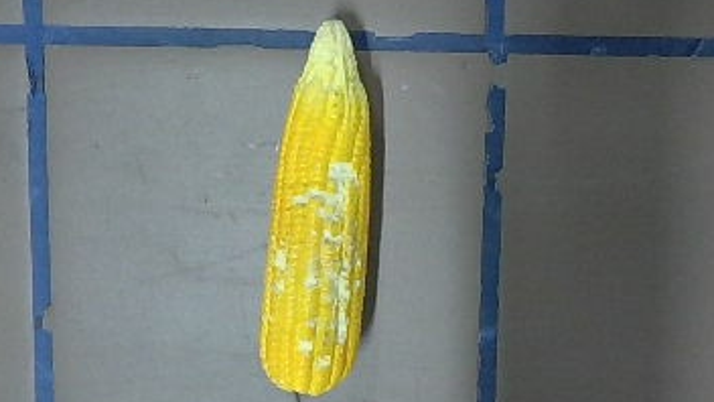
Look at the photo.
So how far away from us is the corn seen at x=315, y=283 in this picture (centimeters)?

45.2 centimeters

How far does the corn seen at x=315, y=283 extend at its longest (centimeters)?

18.2 centimeters

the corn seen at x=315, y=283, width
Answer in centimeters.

4.5 centimeters

